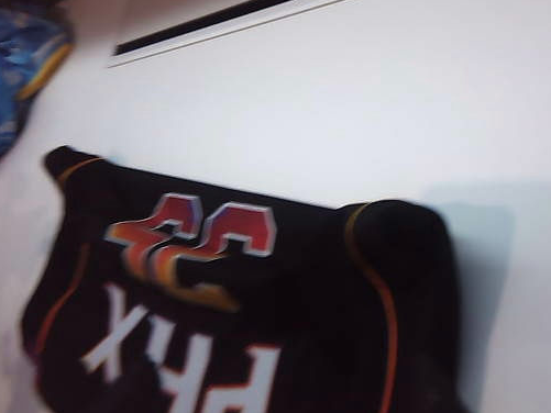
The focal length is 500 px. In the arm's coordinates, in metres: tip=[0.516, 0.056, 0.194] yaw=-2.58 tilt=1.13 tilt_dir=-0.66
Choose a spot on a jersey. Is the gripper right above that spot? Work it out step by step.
Jersey: at (289, 321)
Spot straight below the gripper: (538, 410)
Gap right in the image ~ -0.128 m
Gap up in the image ~ 0.046 m
Image right, in the arm's axes = (cos(yaw), sin(yaw)) = (cos(-2.58), sin(-2.58)) = (-0.846, -0.533)
Image up, in the arm's axes = (-sin(yaw), cos(yaw)) = (0.533, -0.846)
Move = gap right * image right + gap up * image up = -0.128 * (-0.846, -0.533) + 0.046 * (0.533, -0.846) = (0.133, 0.029) m
Goal = tip + move = (0.516, 0.056) + (0.133, 0.029) = (0.649, 0.085) m
Length of the move = sqrt(0.133**2 + 0.029**2) = 0.136 m
Lined up (within 0.02 m)? 0.136 >= 0.02, so no
